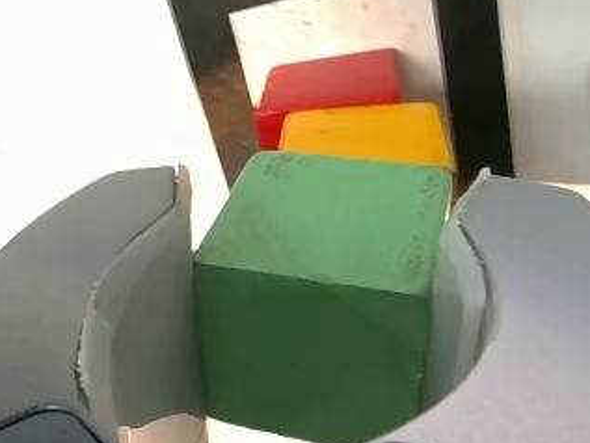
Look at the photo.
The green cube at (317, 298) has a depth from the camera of 11.5 centimetres.
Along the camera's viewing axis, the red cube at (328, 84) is 22.0 centimetres out.
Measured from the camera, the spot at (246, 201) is 13.2 centimetres away.
